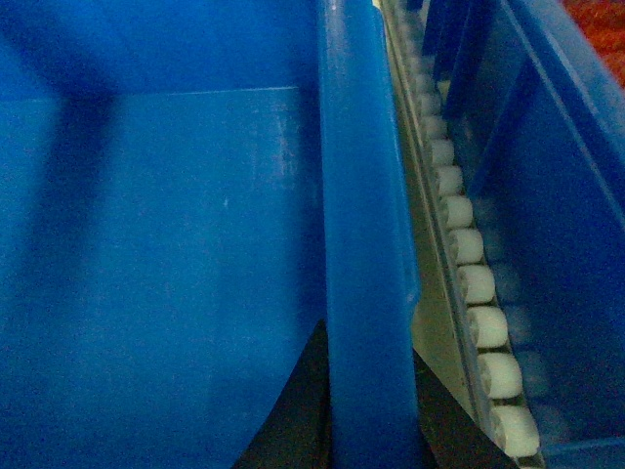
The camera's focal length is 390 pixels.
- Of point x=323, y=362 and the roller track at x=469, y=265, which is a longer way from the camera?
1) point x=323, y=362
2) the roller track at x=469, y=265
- 2) the roller track at x=469, y=265
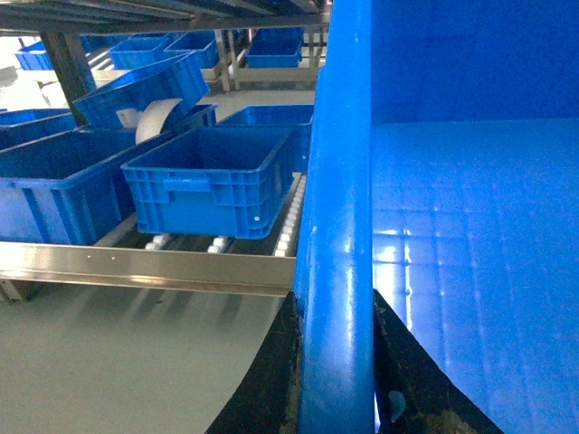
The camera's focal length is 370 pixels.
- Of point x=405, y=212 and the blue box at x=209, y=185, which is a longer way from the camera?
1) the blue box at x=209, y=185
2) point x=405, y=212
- 1) the blue box at x=209, y=185
